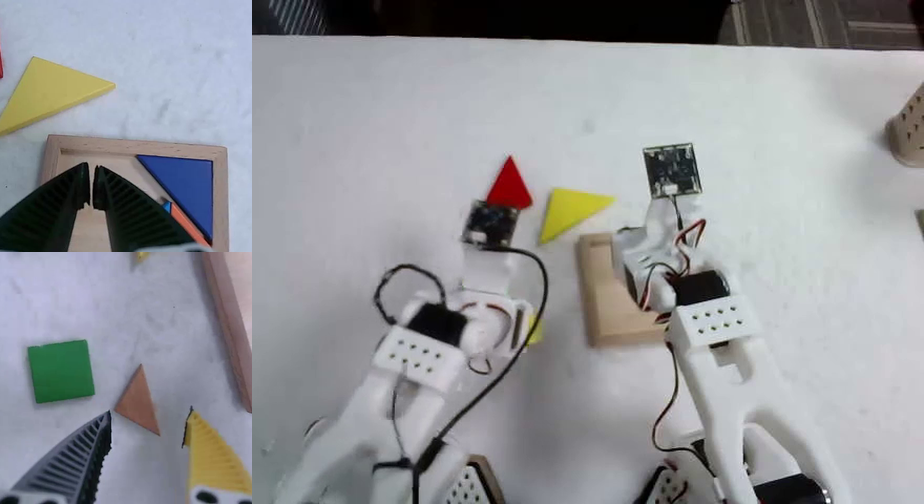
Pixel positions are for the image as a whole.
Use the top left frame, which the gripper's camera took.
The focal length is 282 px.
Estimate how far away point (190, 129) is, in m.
0.195
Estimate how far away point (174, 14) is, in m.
0.222
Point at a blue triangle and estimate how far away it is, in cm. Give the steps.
Position in the image: (183, 181)
Edge pixels: (173, 199), (213, 164)
Apparent size = sqrt((213 - 173)**2 + (199 - 164)**2) = 53 px
Physical size ~ 3.4 cm
Depth = focal length * physical size / apparent size = 282 * 3.4 / 53 = 18.1 cm
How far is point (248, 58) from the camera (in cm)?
20.6
